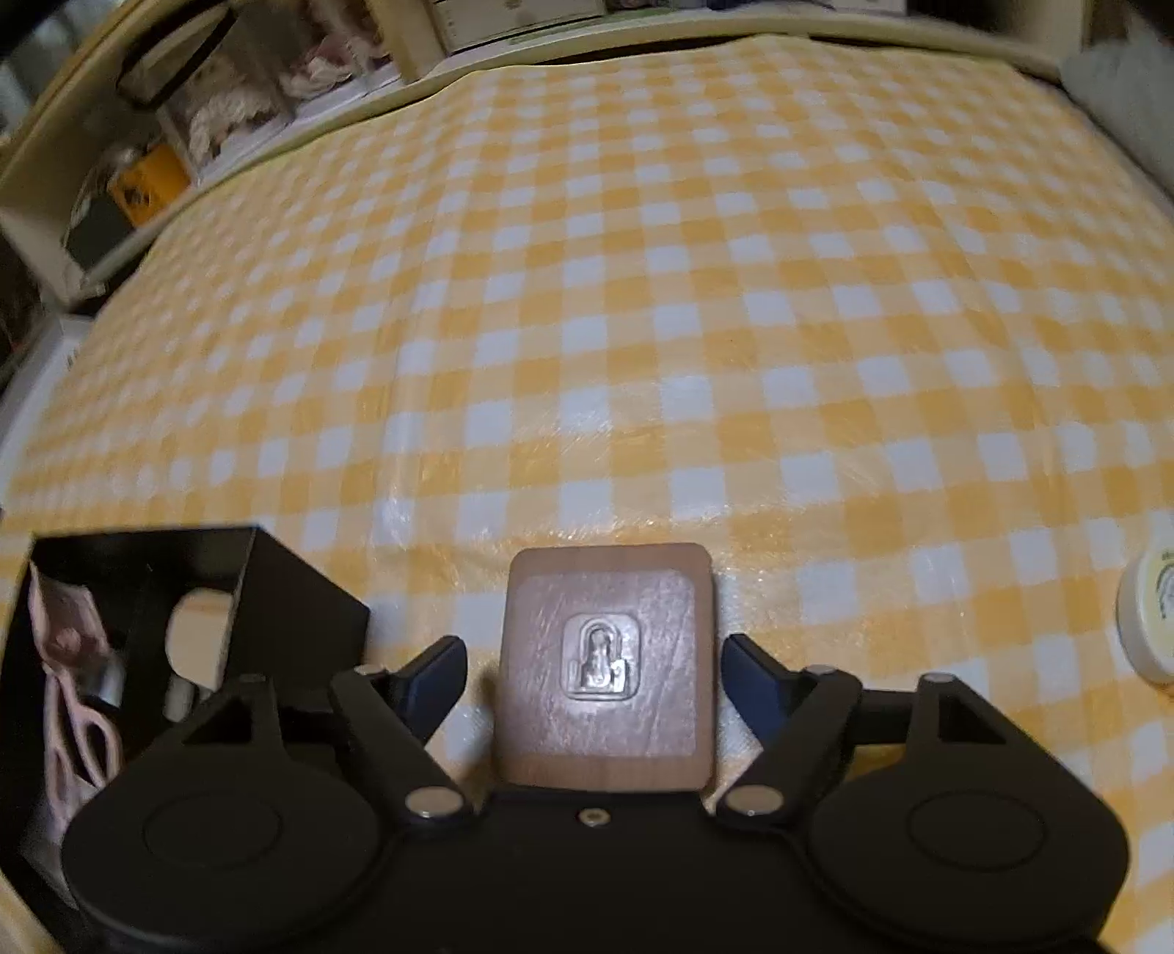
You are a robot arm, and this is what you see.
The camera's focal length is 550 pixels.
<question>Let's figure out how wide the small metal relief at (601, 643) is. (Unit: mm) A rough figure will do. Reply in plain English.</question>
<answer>The small metal relief at (601, 643) is roughly 19mm across.</answer>
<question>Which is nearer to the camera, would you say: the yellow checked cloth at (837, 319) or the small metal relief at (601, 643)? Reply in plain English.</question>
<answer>Of the yellow checked cloth at (837, 319) and the small metal relief at (601, 643), the one in front from the camera's view is the small metal relief.</answer>
